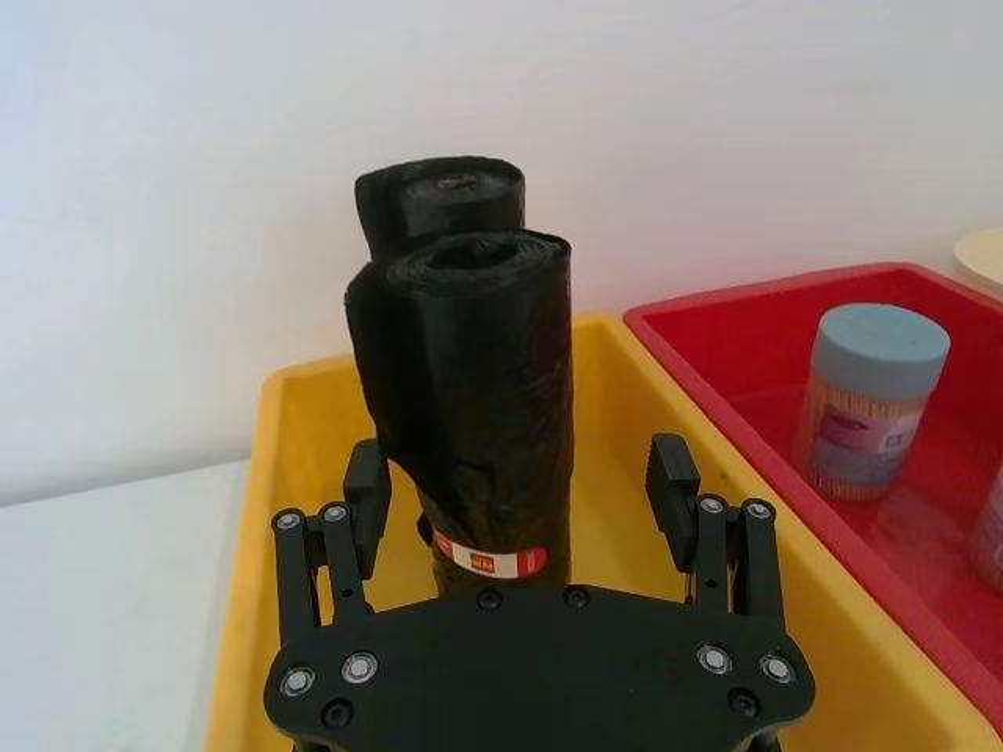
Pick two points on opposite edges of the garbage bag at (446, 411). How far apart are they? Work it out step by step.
Physical span: about 5.4 cm
Edges: (372, 413), (571, 410)
Span in the image = sqrt((571 - 372)^2 + (413 - 410)^2) = 199 px
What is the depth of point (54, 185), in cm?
26.0
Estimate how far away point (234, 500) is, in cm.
33.6
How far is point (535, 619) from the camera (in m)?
0.114
